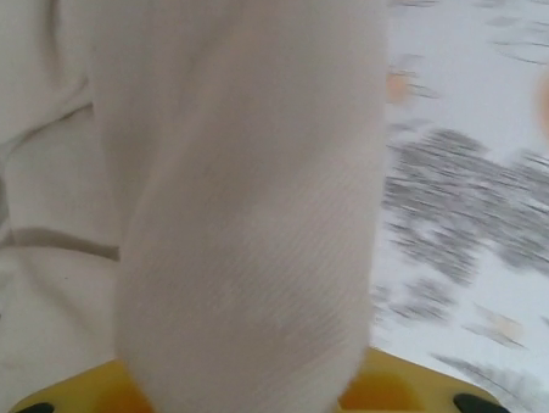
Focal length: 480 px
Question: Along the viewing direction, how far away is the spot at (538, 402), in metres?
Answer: Somewhere near 0.18 m.

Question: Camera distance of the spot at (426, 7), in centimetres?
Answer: Roughly 20 cm.

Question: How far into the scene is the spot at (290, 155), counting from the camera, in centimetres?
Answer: That's 7 cm.

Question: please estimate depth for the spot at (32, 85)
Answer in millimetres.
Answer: It's about 196 mm away.

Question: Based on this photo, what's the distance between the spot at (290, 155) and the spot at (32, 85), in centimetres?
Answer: Roughly 17 cm.

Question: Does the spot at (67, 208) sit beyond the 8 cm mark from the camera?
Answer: yes

